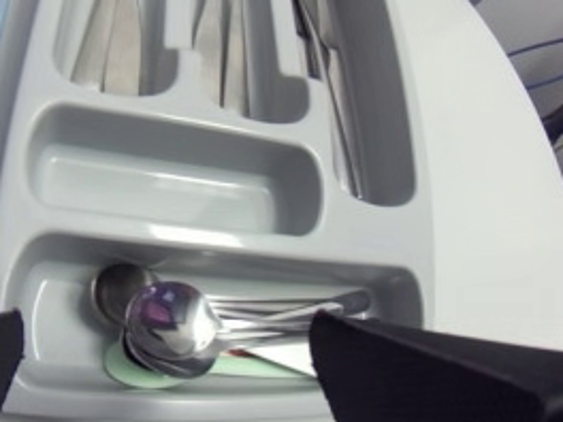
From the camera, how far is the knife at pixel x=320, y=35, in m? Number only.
0.307
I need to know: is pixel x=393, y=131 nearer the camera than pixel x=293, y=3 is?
Yes
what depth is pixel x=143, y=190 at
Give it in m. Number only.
0.210
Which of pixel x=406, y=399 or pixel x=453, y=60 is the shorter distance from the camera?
pixel x=406, y=399
